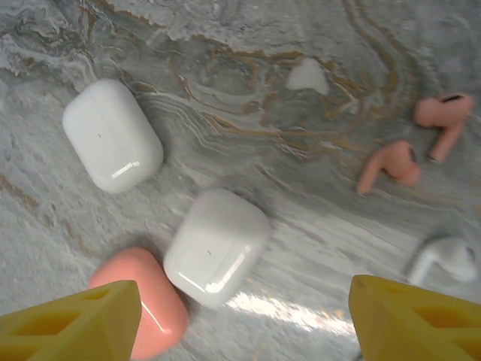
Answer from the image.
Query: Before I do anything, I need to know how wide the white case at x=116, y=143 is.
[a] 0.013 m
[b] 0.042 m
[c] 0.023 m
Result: b
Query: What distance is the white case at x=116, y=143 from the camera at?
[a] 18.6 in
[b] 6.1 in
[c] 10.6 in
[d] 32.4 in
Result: b
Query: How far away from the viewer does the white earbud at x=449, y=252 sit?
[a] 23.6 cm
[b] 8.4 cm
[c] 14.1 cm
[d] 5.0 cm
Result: c
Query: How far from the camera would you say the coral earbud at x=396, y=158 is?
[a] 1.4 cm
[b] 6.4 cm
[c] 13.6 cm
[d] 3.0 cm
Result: c
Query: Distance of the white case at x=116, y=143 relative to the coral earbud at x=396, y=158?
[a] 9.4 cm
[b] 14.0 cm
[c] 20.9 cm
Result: b
